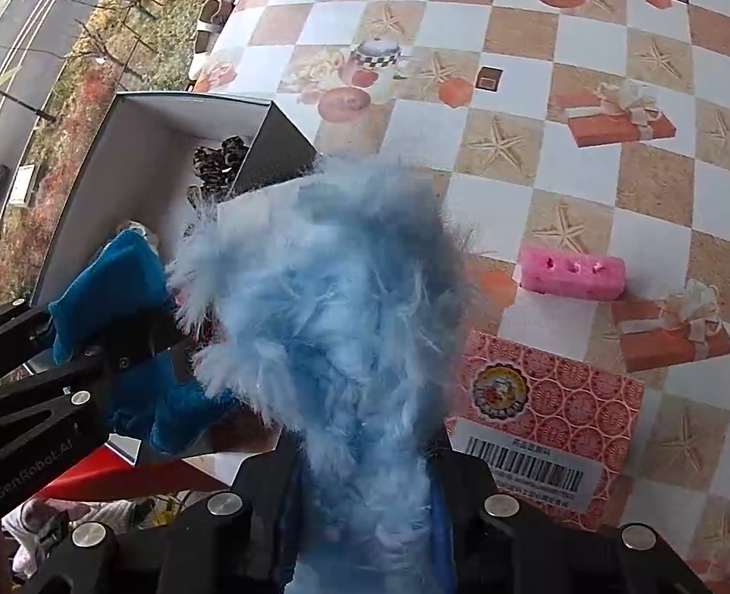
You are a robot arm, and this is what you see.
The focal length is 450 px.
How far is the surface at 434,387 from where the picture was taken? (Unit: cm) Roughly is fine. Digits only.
9
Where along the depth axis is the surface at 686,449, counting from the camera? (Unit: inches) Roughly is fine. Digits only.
10
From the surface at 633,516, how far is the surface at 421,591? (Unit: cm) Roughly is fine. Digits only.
26
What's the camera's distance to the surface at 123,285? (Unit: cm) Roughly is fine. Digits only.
15
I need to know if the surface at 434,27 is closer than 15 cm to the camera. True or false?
false
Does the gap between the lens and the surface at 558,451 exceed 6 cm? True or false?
true
